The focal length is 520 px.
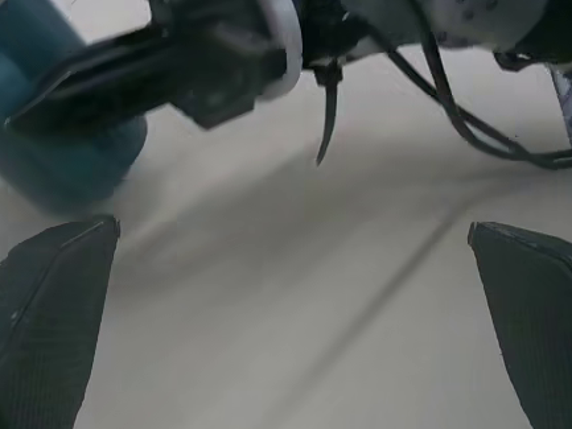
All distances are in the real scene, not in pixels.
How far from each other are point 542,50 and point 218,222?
0.191 meters

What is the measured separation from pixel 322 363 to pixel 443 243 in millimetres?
93

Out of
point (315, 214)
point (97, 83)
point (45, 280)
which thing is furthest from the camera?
point (315, 214)

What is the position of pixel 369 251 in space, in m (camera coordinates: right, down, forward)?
(0.041, 0.018, 0.262)

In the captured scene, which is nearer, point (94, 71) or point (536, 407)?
point (536, 407)

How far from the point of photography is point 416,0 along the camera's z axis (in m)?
0.241

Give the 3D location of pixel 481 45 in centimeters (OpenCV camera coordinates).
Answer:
(10.1, -8.7, 27.0)

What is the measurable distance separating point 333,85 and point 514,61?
108 millimetres

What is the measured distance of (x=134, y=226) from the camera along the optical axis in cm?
26.2

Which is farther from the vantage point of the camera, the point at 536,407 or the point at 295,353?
the point at 295,353

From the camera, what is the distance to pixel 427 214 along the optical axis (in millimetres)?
278

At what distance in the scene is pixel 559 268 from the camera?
0.076 metres

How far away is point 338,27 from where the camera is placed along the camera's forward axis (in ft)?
0.777

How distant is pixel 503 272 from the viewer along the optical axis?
91 millimetres

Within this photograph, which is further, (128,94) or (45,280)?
(128,94)

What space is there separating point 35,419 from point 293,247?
19.9 cm

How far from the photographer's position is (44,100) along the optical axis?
0.189m

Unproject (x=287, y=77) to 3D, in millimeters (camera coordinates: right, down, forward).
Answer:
(0, -59, 221)

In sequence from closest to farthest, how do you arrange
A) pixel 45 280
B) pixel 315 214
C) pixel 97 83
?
pixel 45 280
pixel 97 83
pixel 315 214

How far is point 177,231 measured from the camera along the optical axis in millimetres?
261

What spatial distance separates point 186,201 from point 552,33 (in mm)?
205

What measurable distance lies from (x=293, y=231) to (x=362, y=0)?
0.115 m

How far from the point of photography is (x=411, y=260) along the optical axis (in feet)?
0.850
